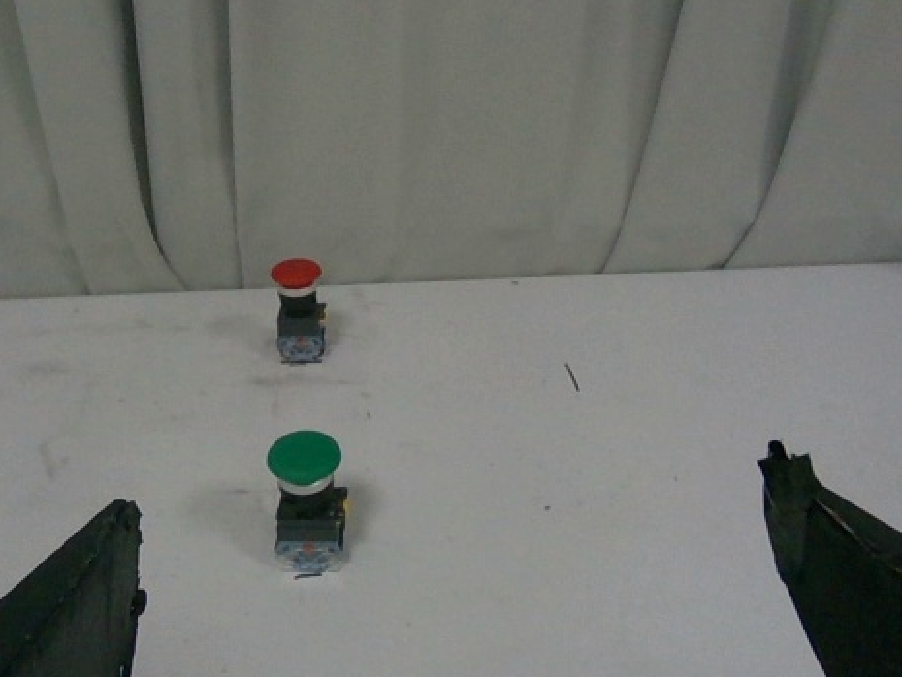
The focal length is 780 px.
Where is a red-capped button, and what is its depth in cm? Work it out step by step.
Location: (293, 272)
Edge pixels: (270, 273), (321, 273)
Span in pixels = 321 - 270 = 51 px
Real span: about 3.8 cm
Distance = focal length * real span / span in pixels = 780 * 3.8 / 51 = 58.1 cm
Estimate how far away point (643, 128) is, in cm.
63.0
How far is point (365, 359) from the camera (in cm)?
61.3
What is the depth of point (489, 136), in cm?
62.8
